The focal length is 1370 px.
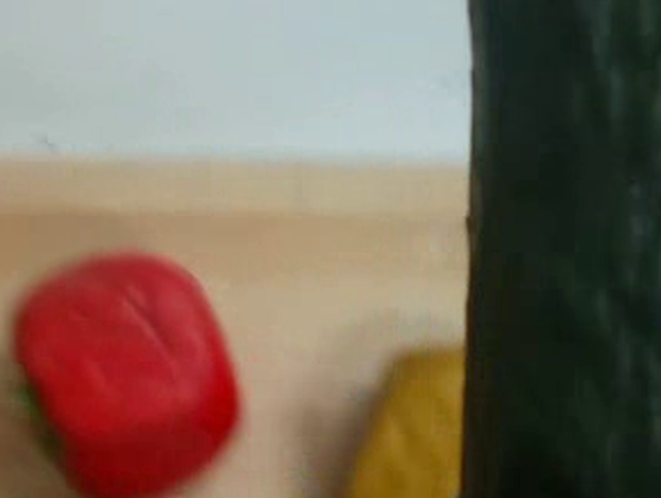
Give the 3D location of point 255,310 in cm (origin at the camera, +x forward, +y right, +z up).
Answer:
(48.5, -2.7, -2.2)

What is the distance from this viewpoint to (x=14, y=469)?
0.46 metres

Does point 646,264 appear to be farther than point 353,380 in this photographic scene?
No

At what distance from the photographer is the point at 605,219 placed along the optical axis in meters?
0.11

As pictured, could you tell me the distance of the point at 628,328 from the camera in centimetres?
11.0

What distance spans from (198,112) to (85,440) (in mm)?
152

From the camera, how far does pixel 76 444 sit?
0.41 m

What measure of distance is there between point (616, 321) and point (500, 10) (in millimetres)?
26

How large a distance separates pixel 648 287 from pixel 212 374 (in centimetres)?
32.1

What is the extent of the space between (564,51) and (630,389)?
2.8 cm

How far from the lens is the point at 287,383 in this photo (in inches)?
18.81

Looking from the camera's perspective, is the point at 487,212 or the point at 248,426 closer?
the point at 487,212

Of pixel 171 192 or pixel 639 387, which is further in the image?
pixel 171 192

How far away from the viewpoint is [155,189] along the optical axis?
49.8cm

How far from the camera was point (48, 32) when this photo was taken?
1.695ft

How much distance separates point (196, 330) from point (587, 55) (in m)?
0.33

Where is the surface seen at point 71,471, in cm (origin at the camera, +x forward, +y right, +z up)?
(42.2, -8.0, -6.9)

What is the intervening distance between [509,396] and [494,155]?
0.02 metres

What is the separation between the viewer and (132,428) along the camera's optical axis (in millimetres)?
407

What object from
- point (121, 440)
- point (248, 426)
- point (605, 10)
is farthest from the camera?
point (248, 426)

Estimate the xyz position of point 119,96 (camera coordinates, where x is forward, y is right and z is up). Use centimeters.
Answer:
(51.0, -7.9, 5.7)

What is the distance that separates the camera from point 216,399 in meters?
0.42

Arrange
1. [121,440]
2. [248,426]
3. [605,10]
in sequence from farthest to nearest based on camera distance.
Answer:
[248,426] → [121,440] → [605,10]
